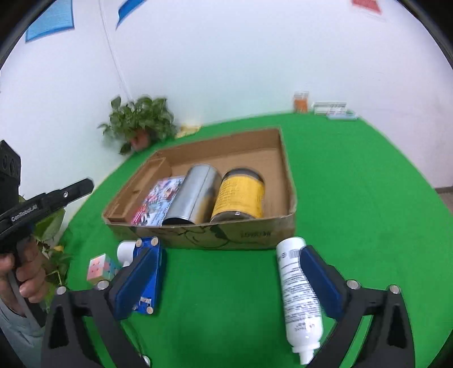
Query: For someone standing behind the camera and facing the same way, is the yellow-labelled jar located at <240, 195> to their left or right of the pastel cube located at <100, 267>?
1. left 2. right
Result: 2
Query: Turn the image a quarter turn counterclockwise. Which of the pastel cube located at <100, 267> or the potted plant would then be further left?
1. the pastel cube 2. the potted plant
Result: 2
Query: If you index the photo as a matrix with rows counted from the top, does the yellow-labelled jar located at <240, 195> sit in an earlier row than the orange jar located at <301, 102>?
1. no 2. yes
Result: 1
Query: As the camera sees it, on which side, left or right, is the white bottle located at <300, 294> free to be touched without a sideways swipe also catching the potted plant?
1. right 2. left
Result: 1
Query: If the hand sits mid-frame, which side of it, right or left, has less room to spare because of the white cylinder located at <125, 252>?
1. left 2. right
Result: 1
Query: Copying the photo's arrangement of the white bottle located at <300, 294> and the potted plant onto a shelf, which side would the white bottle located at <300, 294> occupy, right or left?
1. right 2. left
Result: 1
